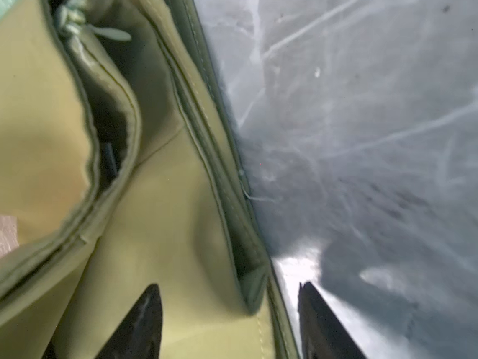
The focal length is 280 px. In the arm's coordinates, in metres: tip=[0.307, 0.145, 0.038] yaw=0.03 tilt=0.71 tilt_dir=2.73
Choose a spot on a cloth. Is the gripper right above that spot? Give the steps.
Cloth: at (11, 137)
Where the gripper would land: (255, 270)
Gap right in the image ≈ -0.085 m
Gap up in the image ≈ 0.047 m
Image right, in the arm's axes = (cos(yaw), sin(yaw)) = (cos(0.03), sin(0.03)) = (1.000, 0.030)
Image up, in the arm's axes = (-sin(yaw), cos(yaw)) = (-0.030, 1.000)
Move = gap right · image right + gap up · image up = -0.085 · (1.000, 0.030) + 0.047 · (-0.030, 1.000) = (-0.086, 0.044) m
Target = tip + move = (0.307, 0.145) + (-0.086, 0.044) = (0.221, 0.189) m
Distance to move = √((-0.086)² + 0.044²) = 0.097 m
Lined up (within 0.02 m)? 0.097 ≥ 0.02, so no
